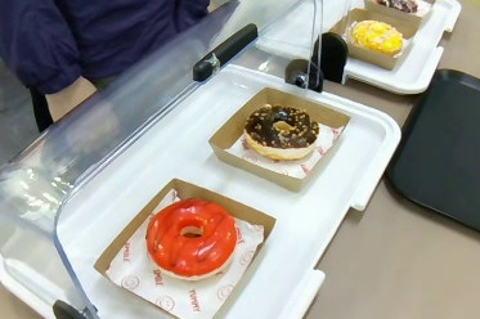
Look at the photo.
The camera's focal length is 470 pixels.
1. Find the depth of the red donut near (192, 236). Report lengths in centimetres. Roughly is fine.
The red donut near (192, 236) sits about 47cm away.
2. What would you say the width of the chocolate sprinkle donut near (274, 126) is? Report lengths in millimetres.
Best guess: 92mm.
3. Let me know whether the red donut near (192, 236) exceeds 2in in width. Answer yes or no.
yes
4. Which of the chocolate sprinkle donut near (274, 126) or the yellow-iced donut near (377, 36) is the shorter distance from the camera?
The closer one is the chocolate sprinkle donut.
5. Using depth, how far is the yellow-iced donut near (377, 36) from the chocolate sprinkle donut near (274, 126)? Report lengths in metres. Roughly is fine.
The distance is about 0.31m.
